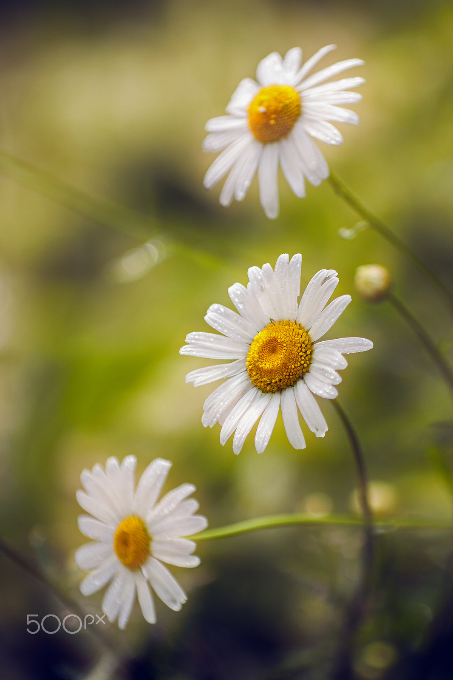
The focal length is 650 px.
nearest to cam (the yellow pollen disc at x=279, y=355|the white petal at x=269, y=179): the yellow pollen disc
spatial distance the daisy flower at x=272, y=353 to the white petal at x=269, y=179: 4.5 centimetres
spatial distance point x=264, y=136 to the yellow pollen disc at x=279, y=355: 5.6 centimetres
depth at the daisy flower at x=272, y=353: 12.5 centimetres
